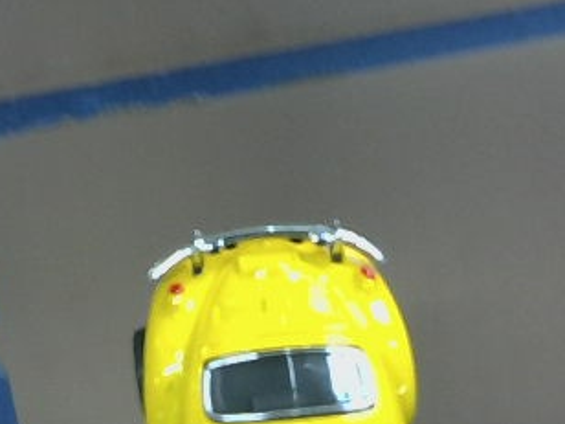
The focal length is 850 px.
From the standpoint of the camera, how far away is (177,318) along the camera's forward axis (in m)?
0.143

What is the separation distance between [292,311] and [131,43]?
0.393ft

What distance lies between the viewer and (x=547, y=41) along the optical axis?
0.248 m

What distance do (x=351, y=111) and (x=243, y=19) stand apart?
39 millimetres

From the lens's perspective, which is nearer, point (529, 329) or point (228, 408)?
point (228, 408)

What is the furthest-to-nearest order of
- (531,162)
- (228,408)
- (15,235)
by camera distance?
(531,162)
(15,235)
(228,408)

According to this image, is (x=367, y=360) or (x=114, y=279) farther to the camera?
(x=114, y=279)

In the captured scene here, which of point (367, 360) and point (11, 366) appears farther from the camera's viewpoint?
point (11, 366)

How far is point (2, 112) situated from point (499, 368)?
6.20 inches

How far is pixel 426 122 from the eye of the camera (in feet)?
0.800

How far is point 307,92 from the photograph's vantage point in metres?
0.239

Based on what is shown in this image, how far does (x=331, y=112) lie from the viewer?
240mm

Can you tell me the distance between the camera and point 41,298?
23.1 cm

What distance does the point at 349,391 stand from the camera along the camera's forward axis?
0.428ft

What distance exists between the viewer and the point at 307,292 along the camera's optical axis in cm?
14.0

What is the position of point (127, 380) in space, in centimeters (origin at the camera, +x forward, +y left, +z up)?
(23.5, 4.3, -4.7)

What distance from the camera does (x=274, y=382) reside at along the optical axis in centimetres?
13.1

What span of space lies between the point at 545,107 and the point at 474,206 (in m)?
0.035

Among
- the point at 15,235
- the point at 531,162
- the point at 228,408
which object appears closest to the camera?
the point at 228,408

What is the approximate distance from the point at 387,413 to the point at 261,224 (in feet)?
0.369

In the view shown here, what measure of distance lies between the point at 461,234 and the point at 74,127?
11.3cm

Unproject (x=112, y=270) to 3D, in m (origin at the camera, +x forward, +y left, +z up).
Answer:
(0.233, 0.047, -0.016)

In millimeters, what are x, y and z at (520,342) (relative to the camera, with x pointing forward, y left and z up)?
(251, -68, -38)
